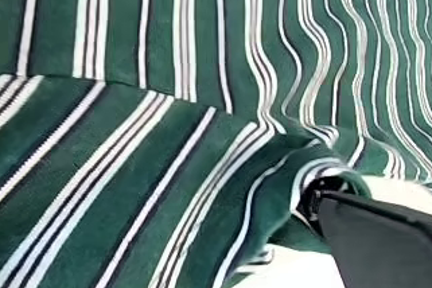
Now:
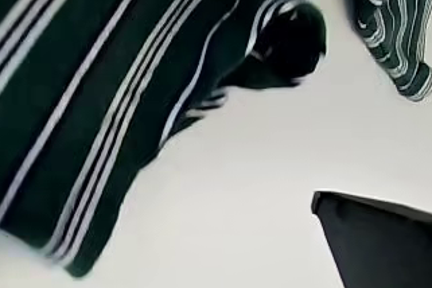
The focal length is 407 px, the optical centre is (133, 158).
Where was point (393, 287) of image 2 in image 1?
on the gripper
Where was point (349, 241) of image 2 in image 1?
on the gripper
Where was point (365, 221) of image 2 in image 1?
on the gripper
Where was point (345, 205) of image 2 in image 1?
on the gripper
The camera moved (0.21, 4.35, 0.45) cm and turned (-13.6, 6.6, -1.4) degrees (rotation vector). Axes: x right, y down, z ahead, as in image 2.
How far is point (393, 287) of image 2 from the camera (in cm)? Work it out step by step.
In image 1: it moves with the camera, so can't triangulate
Estimated depth: about 7.2 cm
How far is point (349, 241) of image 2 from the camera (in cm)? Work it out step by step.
In image 1: it moves with the camera, so can't triangulate
Estimated depth: about 8.6 cm
